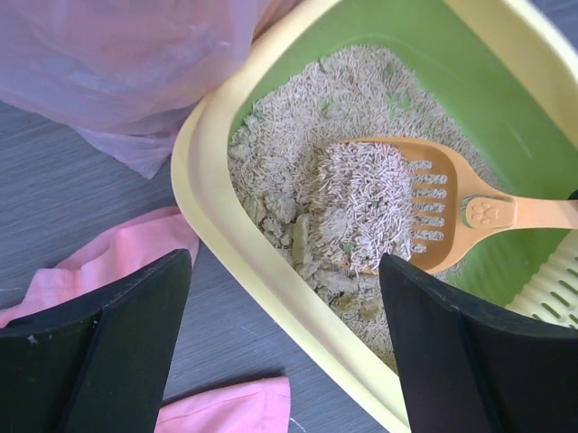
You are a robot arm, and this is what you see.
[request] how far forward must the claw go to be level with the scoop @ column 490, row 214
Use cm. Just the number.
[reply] 6.2
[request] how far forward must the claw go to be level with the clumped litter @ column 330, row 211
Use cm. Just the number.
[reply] 10.7
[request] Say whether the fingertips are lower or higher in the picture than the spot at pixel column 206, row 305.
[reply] higher
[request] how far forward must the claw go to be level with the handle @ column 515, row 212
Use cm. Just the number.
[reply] 6.1
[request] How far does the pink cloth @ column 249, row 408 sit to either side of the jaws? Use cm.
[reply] left 3.5
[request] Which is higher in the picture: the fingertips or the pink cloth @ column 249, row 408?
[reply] the fingertips
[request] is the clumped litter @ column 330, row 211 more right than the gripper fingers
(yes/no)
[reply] yes
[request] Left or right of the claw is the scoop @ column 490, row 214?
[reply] right
